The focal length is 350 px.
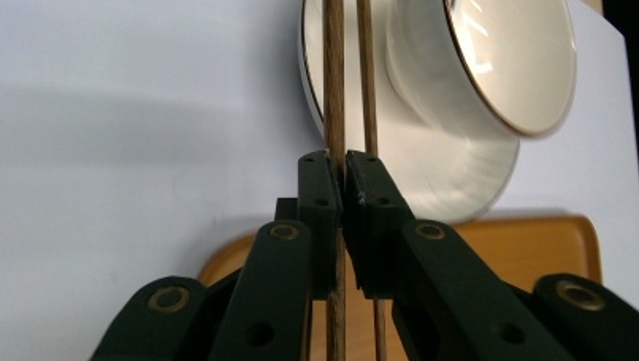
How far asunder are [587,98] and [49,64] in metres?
0.473

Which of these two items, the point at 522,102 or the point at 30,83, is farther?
the point at 522,102

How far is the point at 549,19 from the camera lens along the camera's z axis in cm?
19.7

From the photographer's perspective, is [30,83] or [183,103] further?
[183,103]

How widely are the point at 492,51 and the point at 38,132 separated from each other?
23.3 cm

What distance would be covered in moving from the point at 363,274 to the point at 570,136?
1.208 ft

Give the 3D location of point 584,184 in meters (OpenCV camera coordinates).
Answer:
(0.275, 0.004, 0.359)

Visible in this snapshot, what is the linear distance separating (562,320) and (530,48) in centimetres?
19.8

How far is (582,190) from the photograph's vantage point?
1.170ft

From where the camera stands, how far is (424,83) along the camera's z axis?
162mm

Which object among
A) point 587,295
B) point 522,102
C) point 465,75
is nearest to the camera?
point 587,295

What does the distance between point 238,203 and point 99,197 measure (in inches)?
2.21

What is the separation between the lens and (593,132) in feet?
1.258

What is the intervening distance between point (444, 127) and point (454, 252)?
12.7 cm

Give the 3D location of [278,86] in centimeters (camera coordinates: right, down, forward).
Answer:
(-2.1, -4.9, 17.7)

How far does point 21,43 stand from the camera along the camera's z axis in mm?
121

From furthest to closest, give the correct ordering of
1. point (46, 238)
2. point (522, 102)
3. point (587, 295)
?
point (522, 102) → point (46, 238) → point (587, 295)

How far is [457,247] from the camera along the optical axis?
6.7cm

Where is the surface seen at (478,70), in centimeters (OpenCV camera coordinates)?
(9.9, -6.9, 21.5)

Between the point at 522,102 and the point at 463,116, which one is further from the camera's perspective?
the point at 522,102

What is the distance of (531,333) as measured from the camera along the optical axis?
0.047 m

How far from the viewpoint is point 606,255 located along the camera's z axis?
14.82 inches

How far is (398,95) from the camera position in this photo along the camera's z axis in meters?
0.205
